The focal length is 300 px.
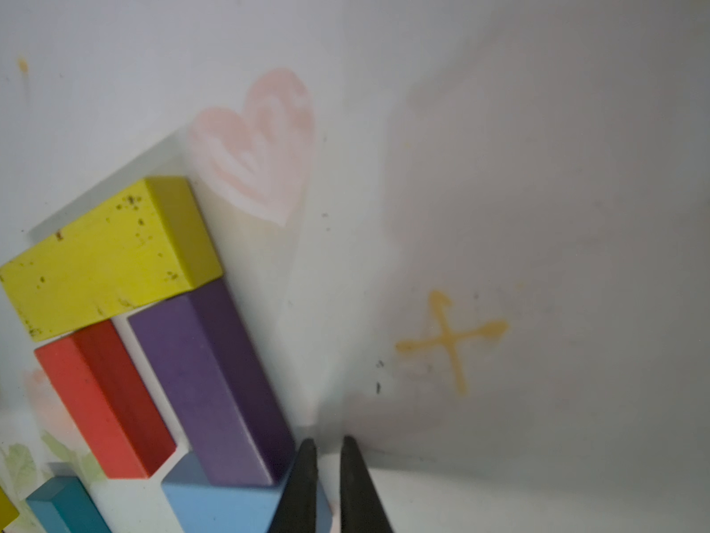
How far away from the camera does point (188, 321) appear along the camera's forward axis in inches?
3.16

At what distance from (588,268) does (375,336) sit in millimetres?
48

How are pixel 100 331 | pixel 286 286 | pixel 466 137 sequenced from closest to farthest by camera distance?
1. pixel 466 137
2. pixel 286 286
3. pixel 100 331

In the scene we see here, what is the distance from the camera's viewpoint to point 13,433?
169 millimetres

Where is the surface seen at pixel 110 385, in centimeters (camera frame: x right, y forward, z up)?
(-9.4, 10.5, -4.3)

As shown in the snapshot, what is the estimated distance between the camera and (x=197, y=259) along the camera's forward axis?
0.081 meters

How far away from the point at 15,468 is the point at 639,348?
1.112 ft

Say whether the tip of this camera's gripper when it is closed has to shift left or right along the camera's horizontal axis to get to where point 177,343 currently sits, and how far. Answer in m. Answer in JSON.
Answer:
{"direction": "left", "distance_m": 0.045}

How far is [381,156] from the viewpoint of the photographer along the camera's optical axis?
69 millimetres

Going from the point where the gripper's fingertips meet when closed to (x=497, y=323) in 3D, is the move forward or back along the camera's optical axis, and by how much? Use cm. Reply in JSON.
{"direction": "back", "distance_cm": 2.0}

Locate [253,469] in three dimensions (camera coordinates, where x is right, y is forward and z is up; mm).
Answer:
(-32, 89, -59)

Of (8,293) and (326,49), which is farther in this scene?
(8,293)

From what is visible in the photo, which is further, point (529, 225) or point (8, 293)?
point (8, 293)

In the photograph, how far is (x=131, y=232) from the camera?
0.076 meters

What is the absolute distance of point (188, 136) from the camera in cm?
8.0

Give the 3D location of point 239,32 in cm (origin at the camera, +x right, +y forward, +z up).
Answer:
(-2.7, 6.9, 5.1)

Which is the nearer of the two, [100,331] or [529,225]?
[529,225]

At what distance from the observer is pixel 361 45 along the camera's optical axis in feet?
0.209

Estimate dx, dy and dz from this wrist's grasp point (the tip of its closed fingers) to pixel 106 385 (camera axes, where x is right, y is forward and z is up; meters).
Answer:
(-0.086, 0.010, 0.011)

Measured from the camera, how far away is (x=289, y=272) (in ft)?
0.275

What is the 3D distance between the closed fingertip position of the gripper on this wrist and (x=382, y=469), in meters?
0.018

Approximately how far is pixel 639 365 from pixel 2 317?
0.248 metres

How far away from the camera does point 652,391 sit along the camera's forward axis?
6.9cm

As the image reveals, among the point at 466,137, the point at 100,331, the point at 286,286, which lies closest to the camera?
the point at 466,137

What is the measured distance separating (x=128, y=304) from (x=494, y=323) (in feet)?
0.334

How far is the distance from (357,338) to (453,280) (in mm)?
30

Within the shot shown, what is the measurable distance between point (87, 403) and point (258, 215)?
0.104 m
